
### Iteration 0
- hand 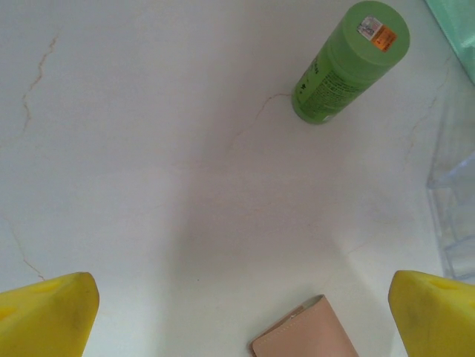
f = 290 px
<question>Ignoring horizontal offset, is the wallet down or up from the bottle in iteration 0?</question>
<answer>down</answer>

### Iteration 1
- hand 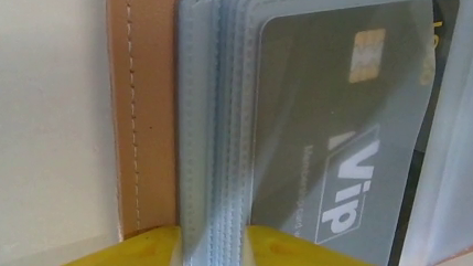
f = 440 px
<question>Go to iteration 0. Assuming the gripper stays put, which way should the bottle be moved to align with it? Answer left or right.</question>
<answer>left</answer>

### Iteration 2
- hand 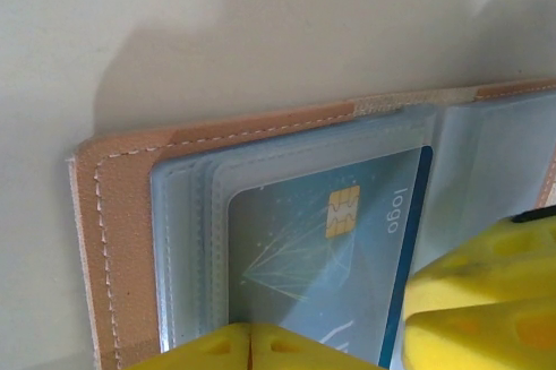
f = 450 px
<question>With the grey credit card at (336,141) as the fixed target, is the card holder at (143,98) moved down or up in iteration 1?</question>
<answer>down</answer>
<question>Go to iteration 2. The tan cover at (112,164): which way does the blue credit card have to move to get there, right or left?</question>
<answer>left</answer>
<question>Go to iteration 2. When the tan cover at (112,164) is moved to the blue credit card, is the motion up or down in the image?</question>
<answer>down</answer>
